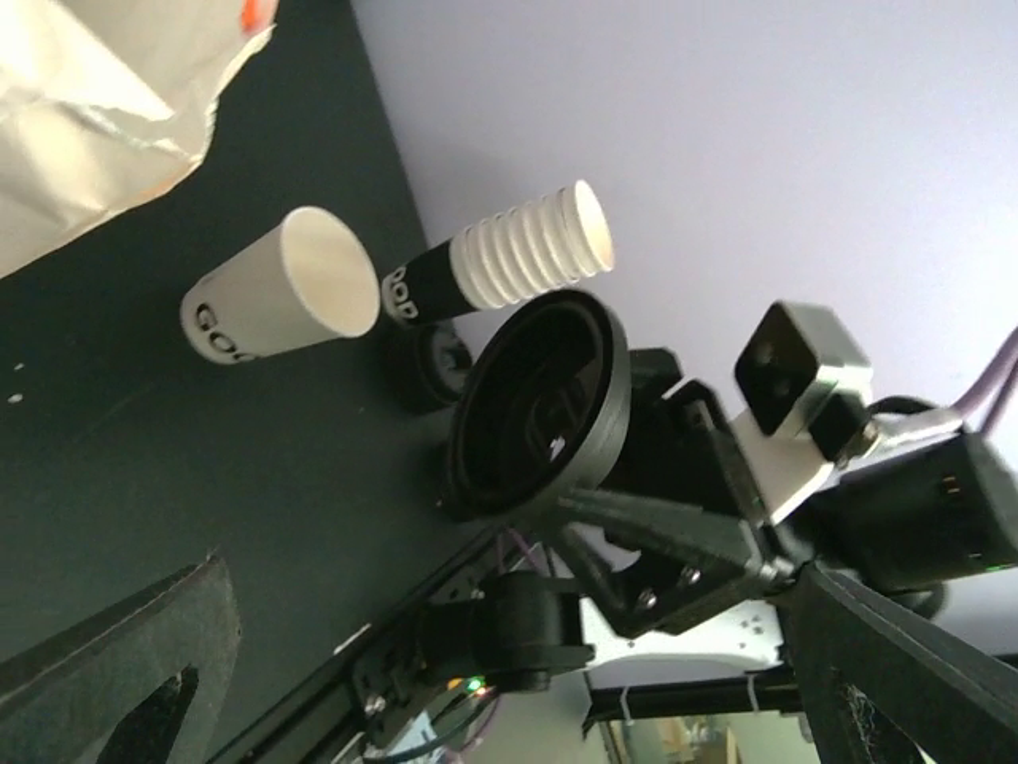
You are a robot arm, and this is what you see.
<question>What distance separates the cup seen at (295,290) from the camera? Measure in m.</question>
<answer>0.364 m, roughly.</answer>
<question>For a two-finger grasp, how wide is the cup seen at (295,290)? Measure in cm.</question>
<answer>6.9 cm</answer>
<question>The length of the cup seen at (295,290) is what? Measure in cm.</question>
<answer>close to 12.9 cm</answer>
